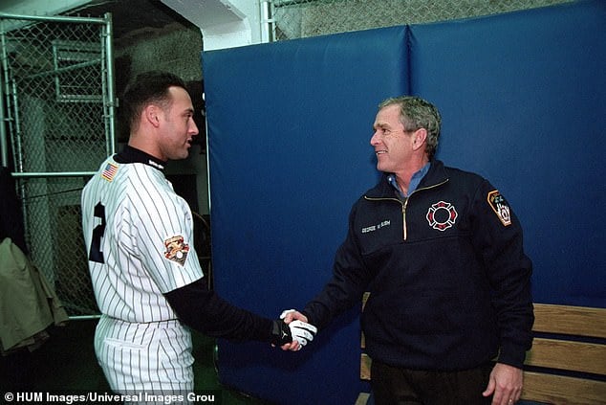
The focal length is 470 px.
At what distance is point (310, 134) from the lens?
3004 millimetres

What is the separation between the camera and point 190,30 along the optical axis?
539cm

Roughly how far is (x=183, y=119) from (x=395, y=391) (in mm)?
1424

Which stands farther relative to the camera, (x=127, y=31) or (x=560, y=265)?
(x=127, y=31)

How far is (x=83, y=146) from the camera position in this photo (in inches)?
248

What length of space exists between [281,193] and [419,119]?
1.29 m

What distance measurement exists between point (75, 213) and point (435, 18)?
4.96 metres

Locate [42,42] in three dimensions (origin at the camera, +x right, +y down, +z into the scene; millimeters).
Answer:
(-2741, -1680, 4992)

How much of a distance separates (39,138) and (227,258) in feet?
11.4

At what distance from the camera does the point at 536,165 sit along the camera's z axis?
244 cm

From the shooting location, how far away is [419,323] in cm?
188

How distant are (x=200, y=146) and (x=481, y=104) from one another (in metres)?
7.59

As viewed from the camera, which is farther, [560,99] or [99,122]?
[99,122]

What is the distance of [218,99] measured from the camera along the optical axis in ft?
11.1

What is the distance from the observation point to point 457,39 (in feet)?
8.43

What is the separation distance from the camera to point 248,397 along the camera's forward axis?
11.5 ft

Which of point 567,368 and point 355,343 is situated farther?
point 355,343

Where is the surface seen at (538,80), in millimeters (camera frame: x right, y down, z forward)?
(1194, -615, 2404)

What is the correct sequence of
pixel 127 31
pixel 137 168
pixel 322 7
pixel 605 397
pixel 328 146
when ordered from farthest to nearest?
pixel 127 31, pixel 322 7, pixel 328 146, pixel 605 397, pixel 137 168

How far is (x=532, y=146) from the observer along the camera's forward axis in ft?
8.00

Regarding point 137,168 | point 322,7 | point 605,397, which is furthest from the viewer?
point 322,7

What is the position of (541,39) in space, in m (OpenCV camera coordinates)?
(1.20, -0.82, 2.38)

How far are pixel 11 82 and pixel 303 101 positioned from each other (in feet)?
9.34
